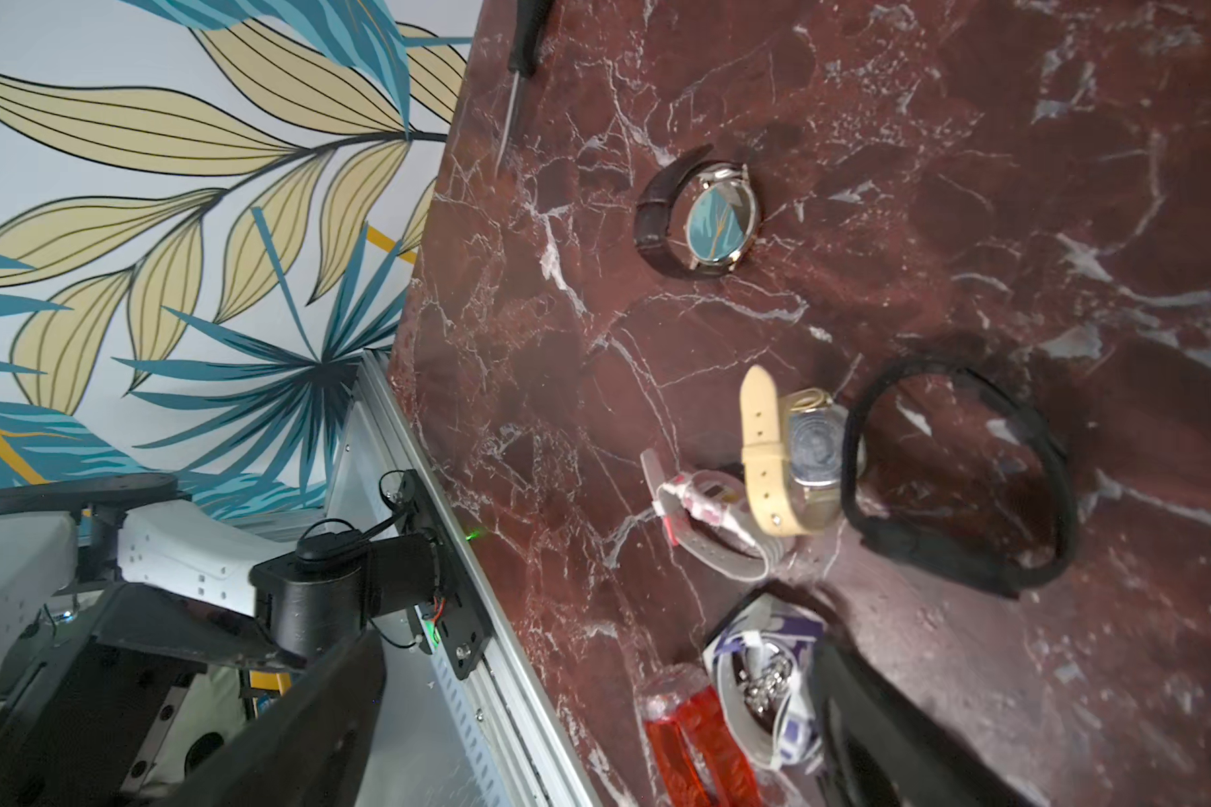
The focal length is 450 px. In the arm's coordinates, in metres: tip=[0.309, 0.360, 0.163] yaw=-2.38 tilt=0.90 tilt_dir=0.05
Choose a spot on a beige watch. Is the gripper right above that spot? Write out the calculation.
Beige watch: pixel (793, 494)
Spot straight below the gripper: (822, 541)
Offset right in the image ≈ 0.010 m, ignoring height (the point only appears left of the landing spot because of the viewpoint)
Offset up in the image ≈ 0.025 m
Image right, in the arm's axes = (cos(yaw), sin(yaw)) = (cos(-2.38), sin(-2.38)) = (-0.724, -0.690)
Image up, in the arm's axes = (-sin(yaw), cos(yaw)) = (0.690, -0.724)
Move = offset right × image right + offset up × image up = 0.010 × (-0.724, -0.690) + 0.025 × (0.690, -0.724) = (0.010, -0.025) m
Goal = tip + move = (0.309, 0.360) + (0.010, -0.025) = (0.319, 0.335) m
Distance to move = √(0.010² + (-0.025)²) = 0.027 m
Lined up (within 0.02 m)? 0.027 ≥ 0.02, so no
